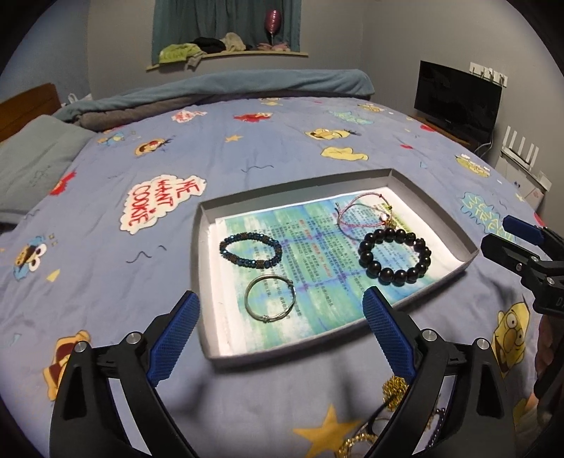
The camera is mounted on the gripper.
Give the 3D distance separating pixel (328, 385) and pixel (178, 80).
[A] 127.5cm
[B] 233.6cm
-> [B]
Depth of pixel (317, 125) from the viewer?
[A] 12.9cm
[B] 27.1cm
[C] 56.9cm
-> [C]
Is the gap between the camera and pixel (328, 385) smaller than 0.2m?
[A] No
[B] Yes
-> [B]
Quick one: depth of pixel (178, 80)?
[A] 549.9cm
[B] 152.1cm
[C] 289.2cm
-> [B]
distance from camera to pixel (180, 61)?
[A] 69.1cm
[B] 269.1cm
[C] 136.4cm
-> [C]
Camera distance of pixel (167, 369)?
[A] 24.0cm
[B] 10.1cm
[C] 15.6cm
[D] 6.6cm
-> [D]
